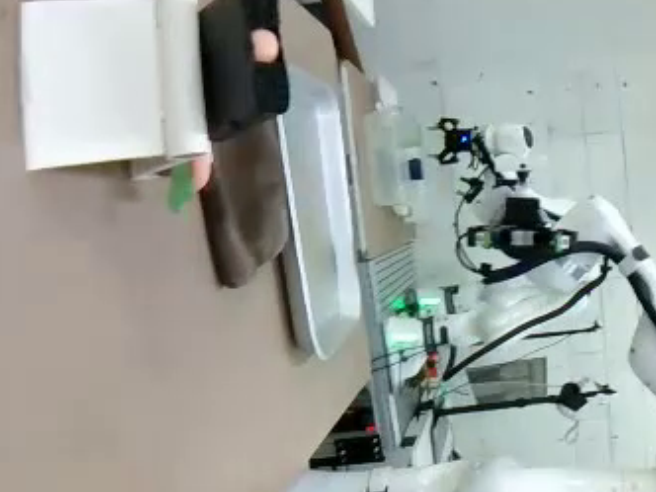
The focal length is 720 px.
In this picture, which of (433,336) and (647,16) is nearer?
(433,336)

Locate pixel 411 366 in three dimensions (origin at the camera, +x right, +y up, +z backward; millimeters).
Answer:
(267, -387, -2275)

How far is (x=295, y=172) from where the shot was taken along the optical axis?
3.024 feet

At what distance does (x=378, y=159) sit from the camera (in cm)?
240.5

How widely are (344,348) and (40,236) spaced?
69.8cm

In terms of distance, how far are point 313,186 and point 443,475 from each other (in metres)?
0.475

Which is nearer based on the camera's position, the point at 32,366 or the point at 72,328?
the point at 32,366

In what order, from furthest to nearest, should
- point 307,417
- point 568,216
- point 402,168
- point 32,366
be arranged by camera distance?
point 402,168
point 568,216
point 307,417
point 32,366

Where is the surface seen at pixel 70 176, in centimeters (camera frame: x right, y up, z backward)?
(-16.5, 4.6, -43.8)

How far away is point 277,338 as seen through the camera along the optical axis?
31.15 inches

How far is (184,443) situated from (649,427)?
3.701 meters

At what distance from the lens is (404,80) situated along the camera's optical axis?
3937 mm

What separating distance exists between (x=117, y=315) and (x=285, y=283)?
0.369 metres

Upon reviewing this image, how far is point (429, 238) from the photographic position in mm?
3720

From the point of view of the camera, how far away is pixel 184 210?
23.65 inches

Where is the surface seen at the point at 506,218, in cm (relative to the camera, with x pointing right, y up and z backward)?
(25.8, 4.2, -102.2)

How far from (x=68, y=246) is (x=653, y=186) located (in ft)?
12.194

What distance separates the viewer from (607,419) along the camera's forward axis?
3667 millimetres

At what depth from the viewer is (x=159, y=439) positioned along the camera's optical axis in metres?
0.505

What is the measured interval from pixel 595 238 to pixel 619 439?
121.63 inches

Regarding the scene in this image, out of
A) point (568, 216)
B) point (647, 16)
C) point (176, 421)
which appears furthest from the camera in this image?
point (647, 16)

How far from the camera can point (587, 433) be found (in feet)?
12.131
